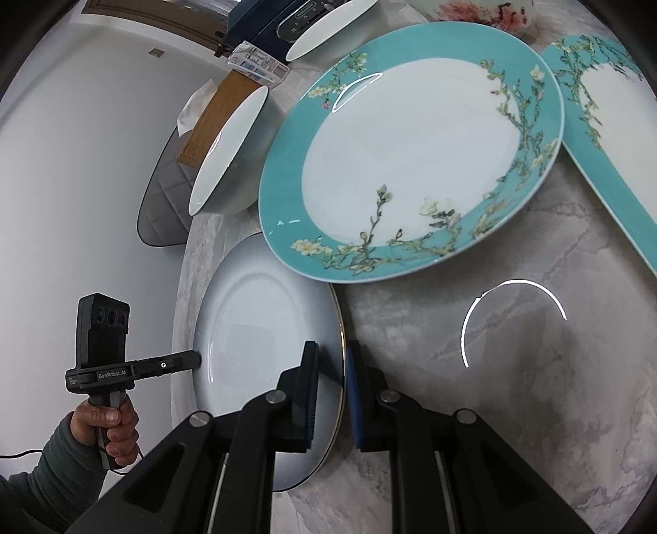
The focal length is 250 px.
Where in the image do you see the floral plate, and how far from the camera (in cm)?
[410,164], 13.3 cm

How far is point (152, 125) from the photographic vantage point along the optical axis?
2.468ft

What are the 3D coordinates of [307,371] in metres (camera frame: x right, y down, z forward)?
(-0.009, 0.036, 0.100)

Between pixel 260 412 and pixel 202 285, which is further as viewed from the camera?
pixel 202 285

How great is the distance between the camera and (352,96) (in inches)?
7.33

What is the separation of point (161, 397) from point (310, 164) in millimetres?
908

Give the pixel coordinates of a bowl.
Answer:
(230, 156)

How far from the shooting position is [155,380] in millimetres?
683

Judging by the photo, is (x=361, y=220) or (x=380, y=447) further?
(x=361, y=220)

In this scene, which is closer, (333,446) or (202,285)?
(333,446)

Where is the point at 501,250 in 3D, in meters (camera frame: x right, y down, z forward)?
(0.076, -0.015, 0.092)

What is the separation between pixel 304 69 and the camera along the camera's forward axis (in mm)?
311

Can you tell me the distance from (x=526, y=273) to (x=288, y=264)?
0.393 feet

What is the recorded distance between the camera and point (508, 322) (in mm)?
85

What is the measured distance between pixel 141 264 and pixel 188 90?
3.248 ft

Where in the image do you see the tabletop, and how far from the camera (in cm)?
(513, 411), 7.3 cm

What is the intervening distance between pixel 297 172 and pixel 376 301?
0.137 m

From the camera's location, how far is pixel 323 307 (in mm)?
148

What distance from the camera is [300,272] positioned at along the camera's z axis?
0.130 metres

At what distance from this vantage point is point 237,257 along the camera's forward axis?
24.1cm
